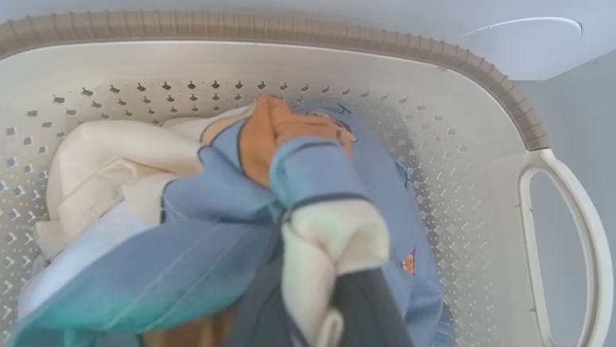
Operator: Determine whether the surface at (x=7, y=126) or the surface at (x=94, y=10) is closer to the camera.
Options: the surface at (x=94, y=10) | the surface at (x=7, y=126)
Robot: the surface at (x=94, y=10)
Operator: Do you think the surface at (x=420, y=183) or the basket at (x=203, y=27) is closer to the camera?
Options: the surface at (x=420, y=183) | the basket at (x=203, y=27)
Robot: the basket at (x=203, y=27)
Operator: The surface at (x=501, y=180) vs the surface at (x=21, y=74): how much deeper into the scene is the first?
Robot: 0.032 meters
Operator: From where this photo was taken, how far away is the surface at (x=64, y=66)?
Options: 0.173 meters | 0.370 meters | 0.792 meters | 0.081 meters
Robot: 0.173 meters
Operator: How far into the scene is the surface at (x=8, y=284), counting from the camera?
Options: 0.333 meters | 0.215 meters
Robot: 0.215 meters
Operator: Calculate the distance from the basket at (x=203, y=27) to the surface at (x=501, y=180).
Options: 0.266 meters | 0.163 meters
Robot: 0.163 meters
